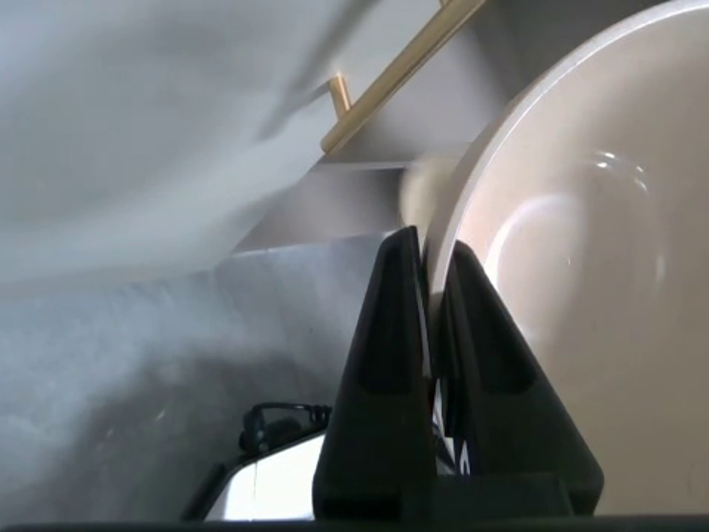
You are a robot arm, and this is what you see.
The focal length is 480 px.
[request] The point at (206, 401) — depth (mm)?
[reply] About 755 millimeters.
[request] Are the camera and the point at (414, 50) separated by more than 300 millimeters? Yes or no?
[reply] No.
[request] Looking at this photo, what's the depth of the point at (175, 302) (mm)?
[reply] About 766 millimeters.
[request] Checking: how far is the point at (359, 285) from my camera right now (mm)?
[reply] About 926 millimeters.
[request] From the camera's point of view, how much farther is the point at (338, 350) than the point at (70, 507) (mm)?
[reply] About 231 millimeters.
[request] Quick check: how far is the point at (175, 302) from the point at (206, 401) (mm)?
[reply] About 160 millimeters.
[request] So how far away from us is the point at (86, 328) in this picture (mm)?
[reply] About 702 millimeters.
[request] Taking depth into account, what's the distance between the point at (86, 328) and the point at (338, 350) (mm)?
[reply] About 395 millimeters.
